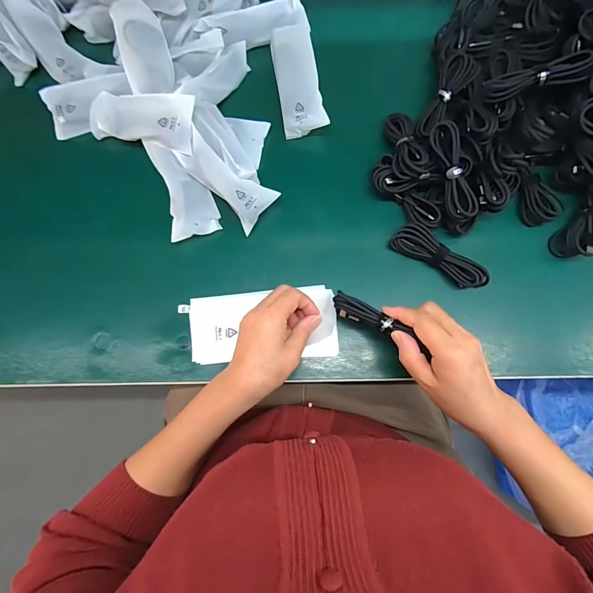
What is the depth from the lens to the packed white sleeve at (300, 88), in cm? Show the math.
Opposite edges: (286, 26), (308, 134)
Actual size across the view ≈ 14.3 cm
Apparent size = √((308 - 286)² + (134 - 26)²) = 110 px
Focal length ≈ 340 px
Distance = focal length · actual size / apparent size = 340 · 14.3 / 110 = 44.2 cm
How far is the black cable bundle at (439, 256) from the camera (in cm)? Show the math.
Opposite edges: (396, 231), (488, 283)
Actual size across the view ≈ 12.4 cm
Apparent size = √((488 - 396)² + (283 - 231)²) = 106 px
Distance = focal length · actual size / apparent size = 340 · 12.4 / 106 = 39.8 cm
